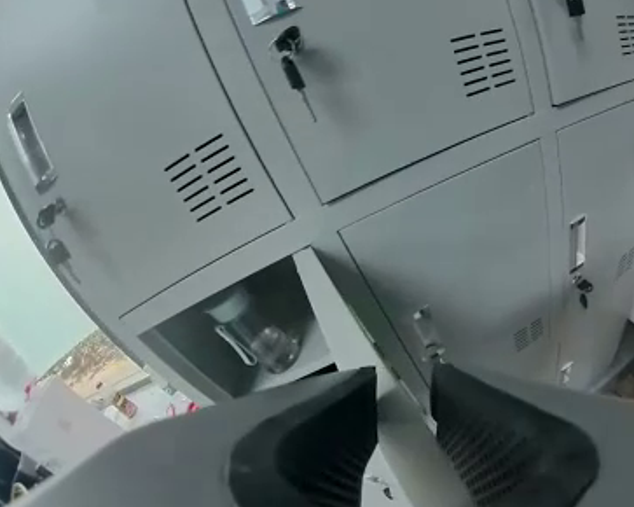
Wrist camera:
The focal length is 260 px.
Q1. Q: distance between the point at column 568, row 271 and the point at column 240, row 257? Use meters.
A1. Roughly 0.488 meters

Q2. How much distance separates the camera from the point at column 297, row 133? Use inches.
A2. Roughly 8.9 inches

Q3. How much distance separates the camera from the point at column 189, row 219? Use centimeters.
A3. Roughly 26.1 centimeters

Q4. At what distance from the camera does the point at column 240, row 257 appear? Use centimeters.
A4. Roughly 28.0 centimeters

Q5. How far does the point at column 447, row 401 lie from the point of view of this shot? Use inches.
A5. Roughly 3.4 inches

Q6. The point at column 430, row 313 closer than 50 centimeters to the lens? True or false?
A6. True

